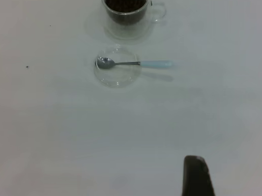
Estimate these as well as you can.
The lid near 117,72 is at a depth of 562 mm.
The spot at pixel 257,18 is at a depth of 612 mm.
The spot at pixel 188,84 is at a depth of 543 mm.
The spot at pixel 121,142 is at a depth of 495 mm.
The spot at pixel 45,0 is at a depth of 658 mm.
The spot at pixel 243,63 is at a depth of 561 mm.
